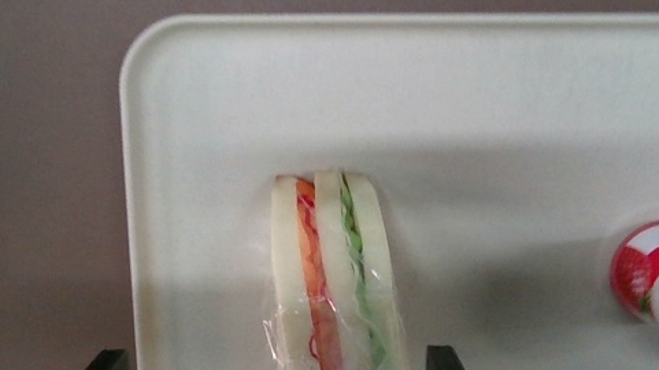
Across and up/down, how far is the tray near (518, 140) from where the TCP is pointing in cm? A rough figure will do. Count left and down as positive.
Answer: [-10, -5]
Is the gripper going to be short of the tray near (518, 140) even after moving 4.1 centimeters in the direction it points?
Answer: yes
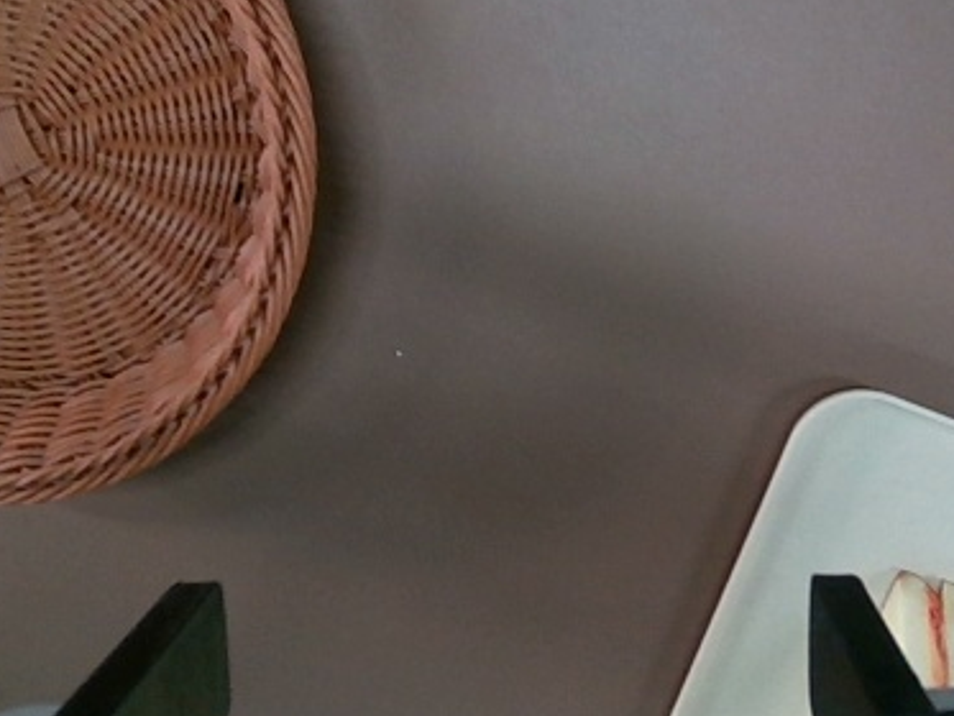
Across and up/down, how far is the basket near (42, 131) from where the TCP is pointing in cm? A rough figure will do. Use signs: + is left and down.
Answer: [22, -5]
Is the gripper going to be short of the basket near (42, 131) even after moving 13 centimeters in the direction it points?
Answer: yes
